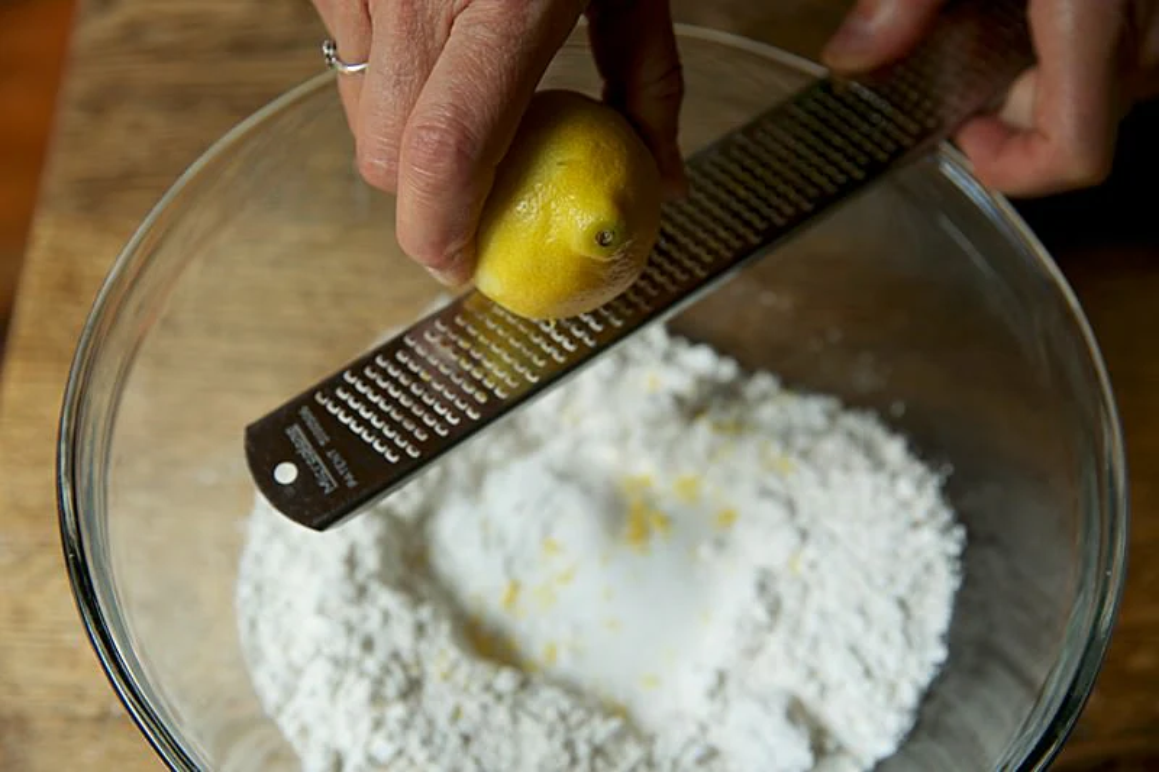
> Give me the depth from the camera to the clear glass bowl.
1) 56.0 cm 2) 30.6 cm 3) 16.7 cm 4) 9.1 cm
1) 56.0 cm
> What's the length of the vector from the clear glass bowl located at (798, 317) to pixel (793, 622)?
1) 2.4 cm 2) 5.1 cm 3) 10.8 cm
3) 10.8 cm
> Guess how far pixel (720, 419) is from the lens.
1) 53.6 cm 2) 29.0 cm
1) 53.6 cm
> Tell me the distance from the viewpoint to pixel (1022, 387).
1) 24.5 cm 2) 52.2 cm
2) 52.2 cm
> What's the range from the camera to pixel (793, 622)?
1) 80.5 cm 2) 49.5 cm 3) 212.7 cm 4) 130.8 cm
2) 49.5 cm
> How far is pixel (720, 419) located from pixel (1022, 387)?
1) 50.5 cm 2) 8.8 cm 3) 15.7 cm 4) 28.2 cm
2) 8.8 cm
